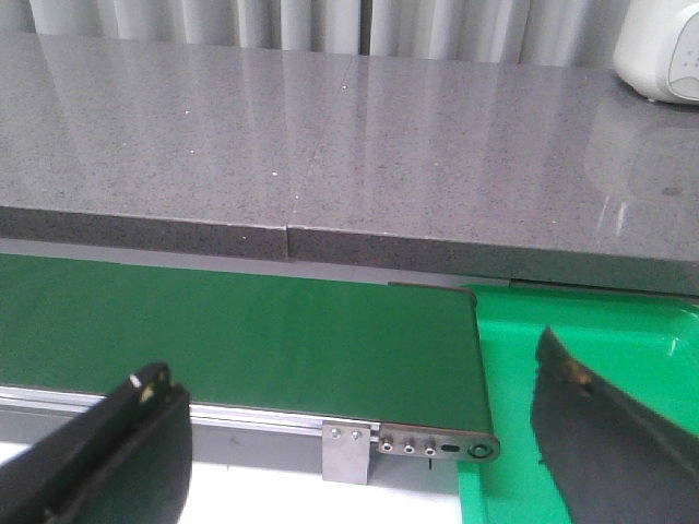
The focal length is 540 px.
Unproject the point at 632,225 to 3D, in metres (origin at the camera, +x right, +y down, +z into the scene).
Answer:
(0.287, -0.024, 0.543)

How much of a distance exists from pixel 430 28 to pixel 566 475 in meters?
1.034

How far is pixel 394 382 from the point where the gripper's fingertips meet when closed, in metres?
0.292

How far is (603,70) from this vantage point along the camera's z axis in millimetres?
1011

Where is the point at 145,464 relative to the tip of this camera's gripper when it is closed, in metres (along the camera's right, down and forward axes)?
(-0.039, 0.006, -0.020)

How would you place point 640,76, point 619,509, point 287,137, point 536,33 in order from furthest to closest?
point 536,33, point 640,76, point 287,137, point 619,509

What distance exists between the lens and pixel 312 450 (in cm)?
43.1

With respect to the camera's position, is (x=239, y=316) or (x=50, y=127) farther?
(x=50, y=127)

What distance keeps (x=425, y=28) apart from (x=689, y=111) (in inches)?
18.59

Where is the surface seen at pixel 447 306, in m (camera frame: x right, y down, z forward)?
(0.088, 0.050, 0.469)

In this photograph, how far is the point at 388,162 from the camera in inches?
25.74

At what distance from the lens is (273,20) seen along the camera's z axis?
1081 millimetres

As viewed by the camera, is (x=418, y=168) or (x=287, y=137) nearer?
(x=418, y=168)

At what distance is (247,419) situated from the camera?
0.376 m

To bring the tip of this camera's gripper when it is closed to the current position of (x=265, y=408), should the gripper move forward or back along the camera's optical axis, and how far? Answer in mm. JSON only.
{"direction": "forward", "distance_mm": 259}

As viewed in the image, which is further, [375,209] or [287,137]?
[287,137]

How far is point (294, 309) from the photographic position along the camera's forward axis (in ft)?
1.505

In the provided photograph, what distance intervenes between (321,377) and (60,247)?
1.098 ft

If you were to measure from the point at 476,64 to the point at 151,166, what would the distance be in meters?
0.668

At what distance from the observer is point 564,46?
3.327 ft

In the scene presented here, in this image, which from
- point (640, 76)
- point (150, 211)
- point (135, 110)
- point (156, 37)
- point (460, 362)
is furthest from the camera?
point (156, 37)

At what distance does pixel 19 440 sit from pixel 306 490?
0.234 m

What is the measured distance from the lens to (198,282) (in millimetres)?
483

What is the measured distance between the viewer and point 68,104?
0.781 m

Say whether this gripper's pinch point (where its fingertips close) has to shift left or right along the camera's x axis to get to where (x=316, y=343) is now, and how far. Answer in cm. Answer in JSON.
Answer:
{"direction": "left", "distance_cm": 2.7}

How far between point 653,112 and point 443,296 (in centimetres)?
56.5

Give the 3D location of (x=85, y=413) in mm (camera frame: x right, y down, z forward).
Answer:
(-44, 27, 91)
